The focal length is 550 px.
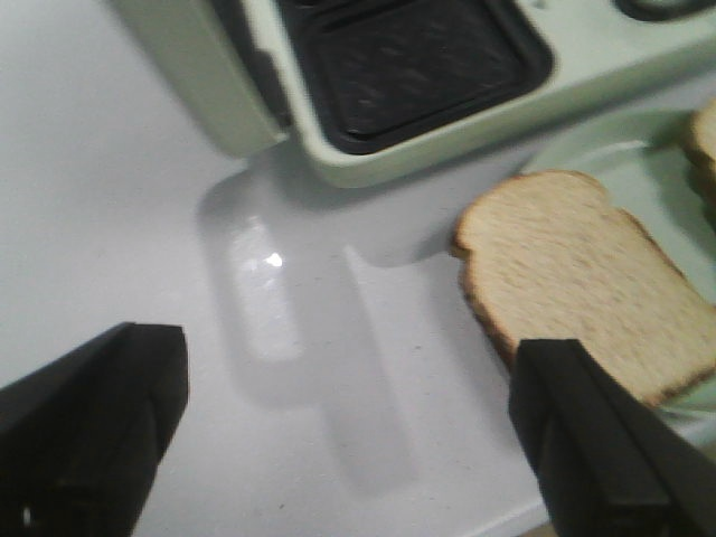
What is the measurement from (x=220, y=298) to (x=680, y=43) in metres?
0.300

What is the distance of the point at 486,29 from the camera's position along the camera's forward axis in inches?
13.13

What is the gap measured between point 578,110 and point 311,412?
0.767 feet

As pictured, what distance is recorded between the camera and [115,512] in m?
0.074

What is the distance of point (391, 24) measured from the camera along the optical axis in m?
0.349

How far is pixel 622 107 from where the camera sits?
0.357m

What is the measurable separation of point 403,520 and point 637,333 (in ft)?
0.469

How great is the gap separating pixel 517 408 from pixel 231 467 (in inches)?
8.68

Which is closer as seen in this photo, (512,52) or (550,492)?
(550,492)

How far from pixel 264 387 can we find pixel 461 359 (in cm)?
10.9

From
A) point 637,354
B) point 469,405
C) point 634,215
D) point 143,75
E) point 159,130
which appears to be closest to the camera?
point 637,354

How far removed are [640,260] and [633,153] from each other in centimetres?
8.4

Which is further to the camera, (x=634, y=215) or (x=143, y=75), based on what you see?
(x=143, y=75)

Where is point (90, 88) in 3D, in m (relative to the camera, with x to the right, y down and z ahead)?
(-0.214, -0.123, 0.441)

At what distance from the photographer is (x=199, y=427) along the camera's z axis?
11.73 inches

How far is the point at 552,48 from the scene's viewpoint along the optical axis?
0.314 m

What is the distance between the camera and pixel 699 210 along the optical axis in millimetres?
312

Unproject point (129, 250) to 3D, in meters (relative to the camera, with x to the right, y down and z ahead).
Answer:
(-0.150, 0.004, 0.361)

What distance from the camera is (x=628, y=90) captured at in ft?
1.082

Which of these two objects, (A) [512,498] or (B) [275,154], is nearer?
(A) [512,498]

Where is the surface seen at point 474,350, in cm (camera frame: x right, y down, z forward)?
(6.3, 5.8, 29.8)

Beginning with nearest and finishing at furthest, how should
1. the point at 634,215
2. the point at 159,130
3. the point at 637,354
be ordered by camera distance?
the point at 637,354, the point at 634,215, the point at 159,130

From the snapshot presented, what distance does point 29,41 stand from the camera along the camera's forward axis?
480 millimetres
